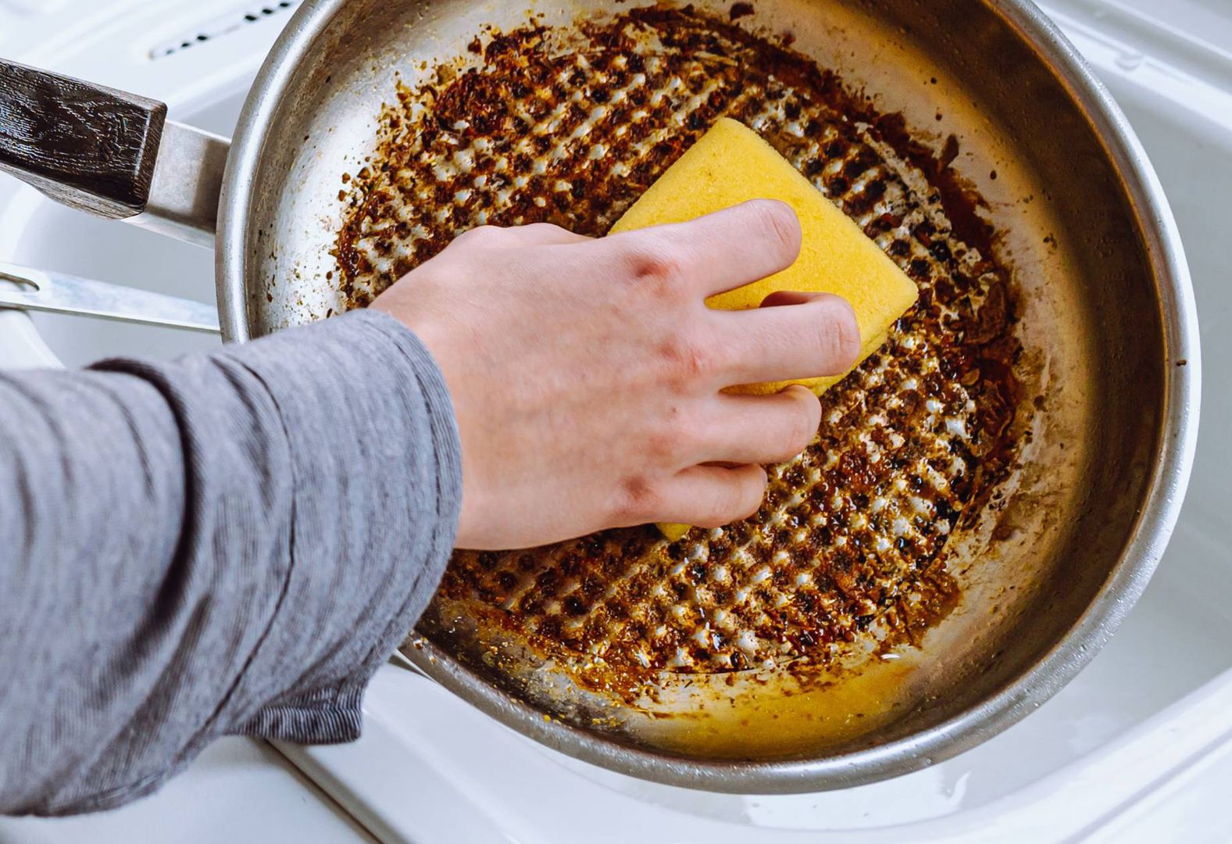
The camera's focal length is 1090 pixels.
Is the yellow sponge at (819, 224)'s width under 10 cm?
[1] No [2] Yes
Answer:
2
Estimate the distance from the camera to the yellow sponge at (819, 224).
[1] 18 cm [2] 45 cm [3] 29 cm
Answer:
3
